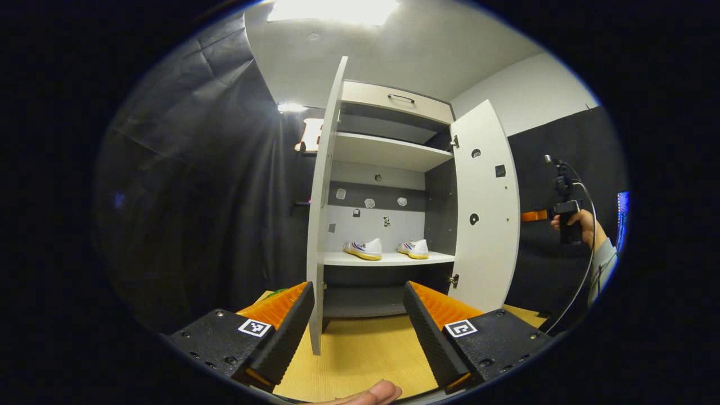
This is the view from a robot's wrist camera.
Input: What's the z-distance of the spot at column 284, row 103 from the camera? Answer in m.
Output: 1.005 m from the camera.
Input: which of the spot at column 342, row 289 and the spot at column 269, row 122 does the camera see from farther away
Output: My answer is the spot at column 269, row 122.
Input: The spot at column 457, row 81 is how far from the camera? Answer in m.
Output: Approximately 1.347 m.
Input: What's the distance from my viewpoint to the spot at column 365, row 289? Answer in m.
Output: I'd estimate 0.631 m.
